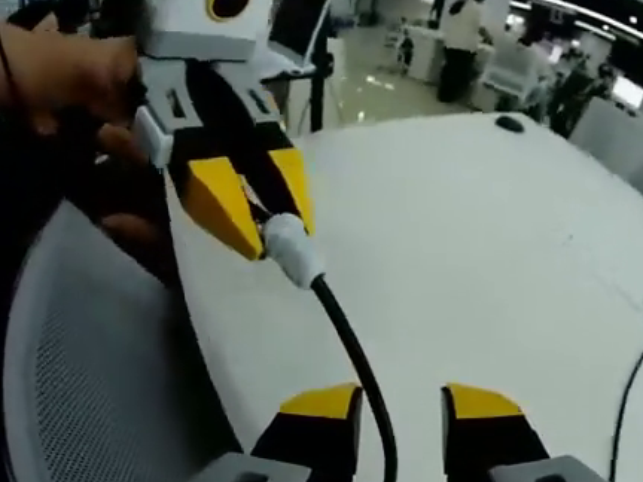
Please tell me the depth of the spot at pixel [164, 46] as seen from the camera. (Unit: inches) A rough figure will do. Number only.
5
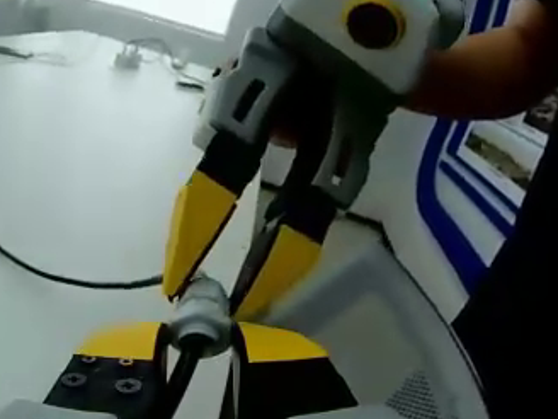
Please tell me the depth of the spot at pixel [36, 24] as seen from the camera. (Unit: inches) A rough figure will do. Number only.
81
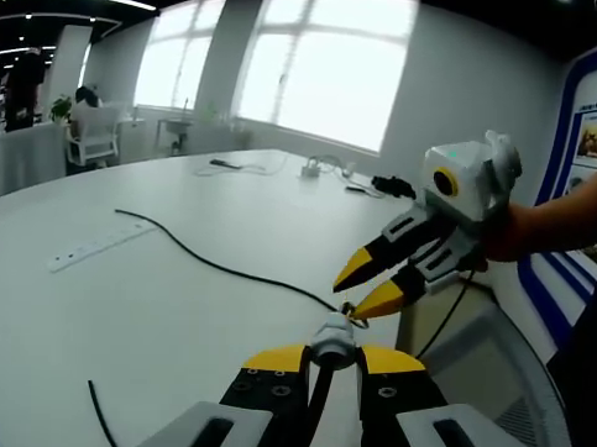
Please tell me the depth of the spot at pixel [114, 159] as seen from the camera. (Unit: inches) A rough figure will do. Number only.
97
